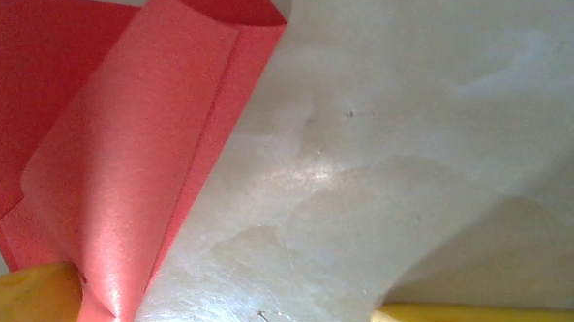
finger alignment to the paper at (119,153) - Left: 2.9 cm / up: 3.7 cm.
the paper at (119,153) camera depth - 7.4 cm.
